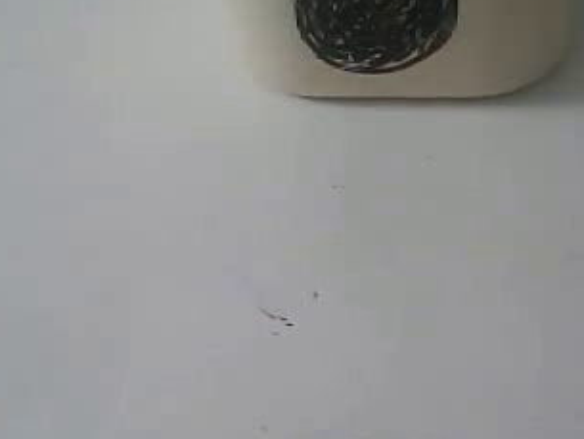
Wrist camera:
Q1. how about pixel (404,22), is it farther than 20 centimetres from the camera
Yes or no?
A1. Yes.

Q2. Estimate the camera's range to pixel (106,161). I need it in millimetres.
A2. 416 millimetres.

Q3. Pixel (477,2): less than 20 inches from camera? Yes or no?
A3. Yes.

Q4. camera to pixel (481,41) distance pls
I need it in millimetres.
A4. 393 millimetres.

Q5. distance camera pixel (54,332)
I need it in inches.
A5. 13.3 inches.

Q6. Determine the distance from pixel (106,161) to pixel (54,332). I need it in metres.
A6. 0.101 metres.

